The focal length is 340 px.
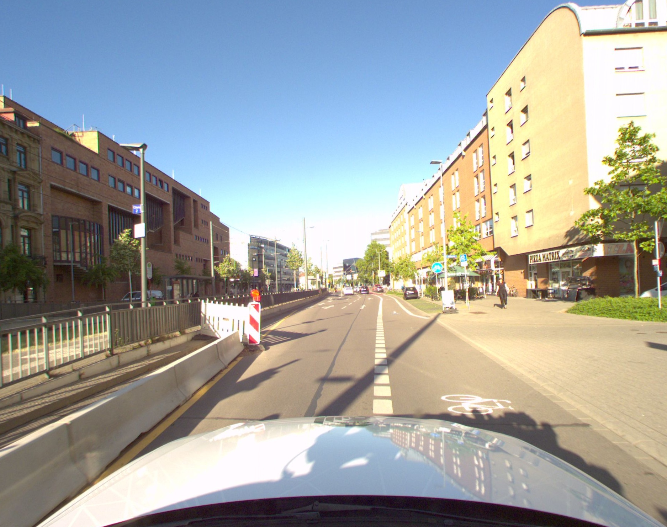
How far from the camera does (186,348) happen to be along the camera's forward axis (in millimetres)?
8590

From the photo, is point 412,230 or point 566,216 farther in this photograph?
point 412,230

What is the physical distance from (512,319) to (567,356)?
7.55 meters

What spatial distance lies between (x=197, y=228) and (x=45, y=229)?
36.7 meters

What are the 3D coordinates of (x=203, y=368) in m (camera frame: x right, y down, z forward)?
(-2.17, 1.75, 5.72)

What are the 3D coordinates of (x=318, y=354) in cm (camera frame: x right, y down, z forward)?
(-34, 210, 793)

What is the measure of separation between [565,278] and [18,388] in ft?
98.3

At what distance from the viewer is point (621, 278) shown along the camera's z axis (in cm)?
2183

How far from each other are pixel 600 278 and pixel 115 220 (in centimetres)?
5299

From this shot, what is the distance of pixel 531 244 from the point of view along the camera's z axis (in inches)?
1072

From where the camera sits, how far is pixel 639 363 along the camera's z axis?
19.7 ft

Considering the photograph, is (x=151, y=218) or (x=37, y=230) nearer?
(x=37, y=230)

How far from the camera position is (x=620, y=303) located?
43.6 ft

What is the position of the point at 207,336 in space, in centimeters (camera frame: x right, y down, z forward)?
(-362, 209, 989)

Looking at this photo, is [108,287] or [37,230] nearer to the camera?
[37,230]

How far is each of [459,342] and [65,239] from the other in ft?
157

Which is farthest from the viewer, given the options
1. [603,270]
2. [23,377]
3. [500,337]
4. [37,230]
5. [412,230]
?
[412,230]

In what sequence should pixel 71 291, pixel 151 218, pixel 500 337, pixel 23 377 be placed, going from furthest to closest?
pixel 151 218, pixel 71 291, pixel 500 337, pixel 23 377

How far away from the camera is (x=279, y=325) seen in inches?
589

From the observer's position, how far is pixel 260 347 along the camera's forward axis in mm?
8633

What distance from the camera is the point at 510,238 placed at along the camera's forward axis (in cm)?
3056

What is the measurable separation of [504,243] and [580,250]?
9.82 metres

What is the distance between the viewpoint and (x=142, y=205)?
8.23 meters
